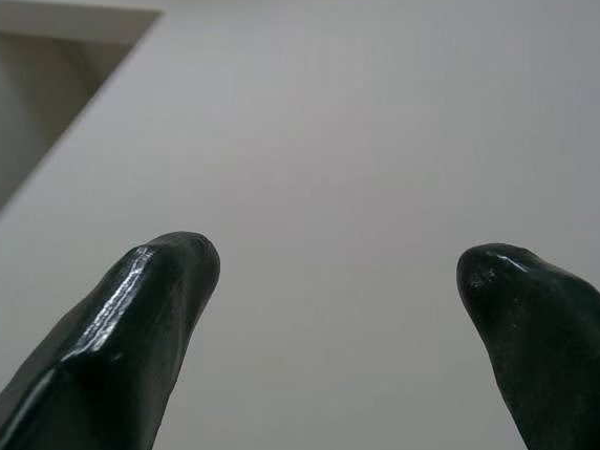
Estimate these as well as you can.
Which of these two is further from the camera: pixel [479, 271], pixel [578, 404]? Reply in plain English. Looks like pixel [479, 271].
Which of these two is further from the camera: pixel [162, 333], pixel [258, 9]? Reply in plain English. Looks like pixel [258, 9].
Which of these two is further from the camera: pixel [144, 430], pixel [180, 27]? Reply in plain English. Looks like pixel [180, 27].
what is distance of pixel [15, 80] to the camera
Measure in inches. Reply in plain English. Looks like 35.3 inches.
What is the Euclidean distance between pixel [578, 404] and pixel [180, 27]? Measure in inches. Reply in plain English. Around 34.6 inches.
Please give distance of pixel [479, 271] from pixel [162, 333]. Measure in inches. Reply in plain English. Close to 2.6 inches.
